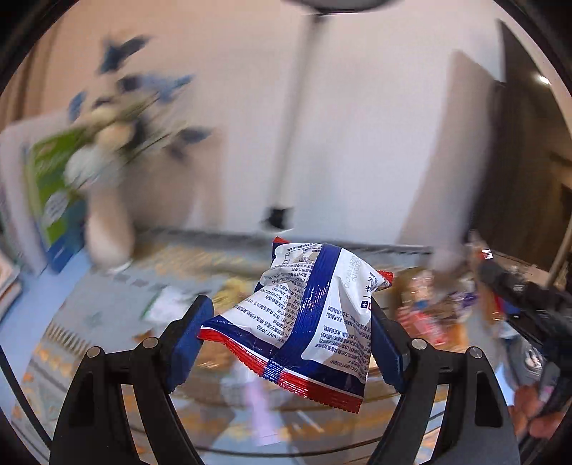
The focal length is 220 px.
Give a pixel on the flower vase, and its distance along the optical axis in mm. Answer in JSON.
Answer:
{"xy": [107, 229], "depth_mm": 265}

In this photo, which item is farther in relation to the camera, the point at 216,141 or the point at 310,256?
the point at 216,141

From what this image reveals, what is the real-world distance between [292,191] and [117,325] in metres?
0.357

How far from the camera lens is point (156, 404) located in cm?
3.9

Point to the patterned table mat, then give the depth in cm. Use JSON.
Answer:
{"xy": [172, 265], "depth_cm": 35.6}

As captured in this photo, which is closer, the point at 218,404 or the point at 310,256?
the point at 310,256

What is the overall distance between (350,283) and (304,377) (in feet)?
0.161

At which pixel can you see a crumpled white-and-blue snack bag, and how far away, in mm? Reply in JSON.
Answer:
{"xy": [311, 322], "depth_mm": 88}

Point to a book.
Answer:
[50,200]

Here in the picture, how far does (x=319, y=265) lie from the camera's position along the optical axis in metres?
0.108

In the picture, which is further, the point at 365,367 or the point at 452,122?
the point at 452,122

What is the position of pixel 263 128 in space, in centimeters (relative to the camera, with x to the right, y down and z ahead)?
(-3.3, -17.8, 31.8)

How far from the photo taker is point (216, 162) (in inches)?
13.53

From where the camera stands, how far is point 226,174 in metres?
0.355

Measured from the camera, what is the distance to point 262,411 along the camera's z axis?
19.5 cm

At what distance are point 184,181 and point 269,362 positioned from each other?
1.198 feet

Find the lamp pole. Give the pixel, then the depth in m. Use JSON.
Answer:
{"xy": [290, 143], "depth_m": 0.263}

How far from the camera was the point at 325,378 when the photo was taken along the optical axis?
0.073 m

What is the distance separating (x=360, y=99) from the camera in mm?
292

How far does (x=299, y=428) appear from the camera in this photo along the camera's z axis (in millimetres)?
181

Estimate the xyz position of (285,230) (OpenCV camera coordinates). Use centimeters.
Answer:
(0.2, -1.4, 32.4)

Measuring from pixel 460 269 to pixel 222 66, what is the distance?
73.7 centimetres
